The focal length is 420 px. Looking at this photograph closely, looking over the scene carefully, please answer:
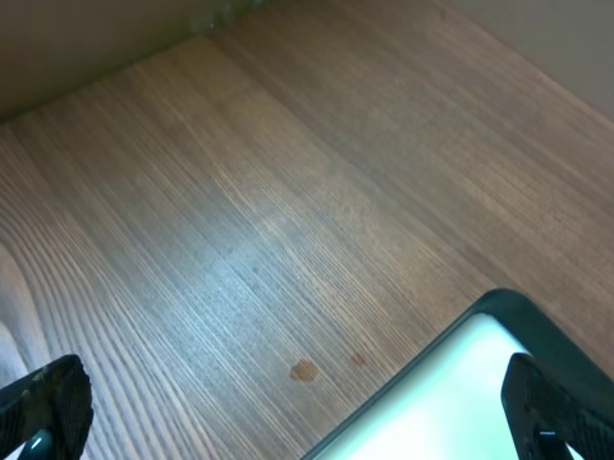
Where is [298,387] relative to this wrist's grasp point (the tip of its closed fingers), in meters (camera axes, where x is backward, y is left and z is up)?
(-0.203, 0.003, -0.080)

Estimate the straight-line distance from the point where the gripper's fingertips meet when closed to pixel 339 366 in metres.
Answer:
0.224

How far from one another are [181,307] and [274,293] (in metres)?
0.073

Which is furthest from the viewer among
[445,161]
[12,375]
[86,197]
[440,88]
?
[440,88]

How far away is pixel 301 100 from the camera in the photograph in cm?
42.9

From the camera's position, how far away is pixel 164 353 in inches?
11.90

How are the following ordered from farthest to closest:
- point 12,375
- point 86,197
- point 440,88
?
1. point 440,88
2. point 86,197
3. point 12,375

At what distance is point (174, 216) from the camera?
0.355 m

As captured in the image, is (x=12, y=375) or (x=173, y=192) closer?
(x=12, y=375)

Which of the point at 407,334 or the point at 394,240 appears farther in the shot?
the point at 394,240

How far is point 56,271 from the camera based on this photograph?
325 millimetres

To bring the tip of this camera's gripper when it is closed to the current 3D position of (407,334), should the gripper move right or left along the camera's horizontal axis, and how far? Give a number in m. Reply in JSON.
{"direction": "right", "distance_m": 0.081}

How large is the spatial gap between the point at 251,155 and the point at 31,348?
237 millimetres

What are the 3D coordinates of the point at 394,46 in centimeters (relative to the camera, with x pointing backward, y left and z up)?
(-48.0, -10.1, 21.2)

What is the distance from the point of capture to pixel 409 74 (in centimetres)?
46.1

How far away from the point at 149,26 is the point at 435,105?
0.313 m

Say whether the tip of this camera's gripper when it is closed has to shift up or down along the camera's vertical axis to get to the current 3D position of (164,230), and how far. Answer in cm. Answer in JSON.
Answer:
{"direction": "up", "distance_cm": 3.3}

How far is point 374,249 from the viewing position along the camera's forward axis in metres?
0.356

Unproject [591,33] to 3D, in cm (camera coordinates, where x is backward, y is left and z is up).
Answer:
(-42.3, -28.8, 19.9)

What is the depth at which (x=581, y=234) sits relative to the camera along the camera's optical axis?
1.247 feet

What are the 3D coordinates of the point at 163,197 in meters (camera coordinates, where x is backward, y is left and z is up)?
(-0.363, 0.127, 0.029)

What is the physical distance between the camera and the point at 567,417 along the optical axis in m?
0.074

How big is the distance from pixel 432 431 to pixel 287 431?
4.01 inches

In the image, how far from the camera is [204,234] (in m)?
0.349

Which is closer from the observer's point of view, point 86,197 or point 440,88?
point 86,197

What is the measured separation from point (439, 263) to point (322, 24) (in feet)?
1.039

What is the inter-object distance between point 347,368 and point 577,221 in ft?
0.849
